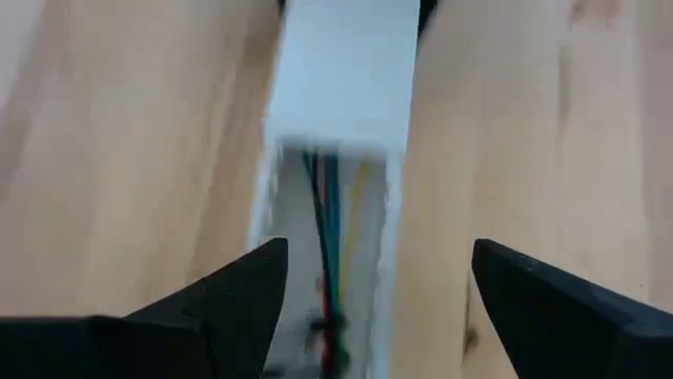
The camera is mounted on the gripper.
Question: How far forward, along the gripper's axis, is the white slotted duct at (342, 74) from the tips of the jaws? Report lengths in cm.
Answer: 4.2

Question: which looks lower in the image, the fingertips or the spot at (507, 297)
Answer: the spot at (507, 297)

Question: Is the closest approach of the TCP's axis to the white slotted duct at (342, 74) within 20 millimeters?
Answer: no

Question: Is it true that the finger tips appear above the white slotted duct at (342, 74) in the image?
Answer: no

